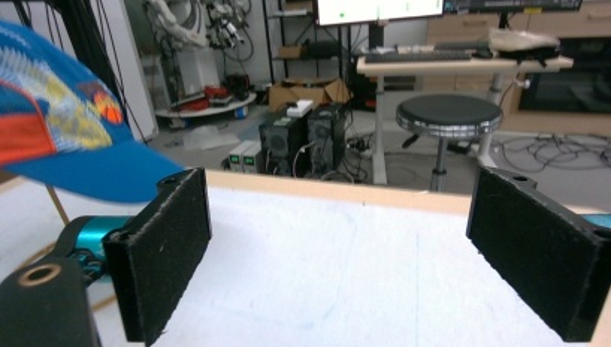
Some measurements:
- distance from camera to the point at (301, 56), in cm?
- 309.1cm
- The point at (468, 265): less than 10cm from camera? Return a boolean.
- false
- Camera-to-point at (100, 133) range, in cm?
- 26.7cm
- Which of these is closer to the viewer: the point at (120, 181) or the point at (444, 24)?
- the point at (120, 181)
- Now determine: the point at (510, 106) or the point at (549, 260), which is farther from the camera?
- the point at (510, 106)
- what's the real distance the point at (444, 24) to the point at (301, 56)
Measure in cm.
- 135.3cm
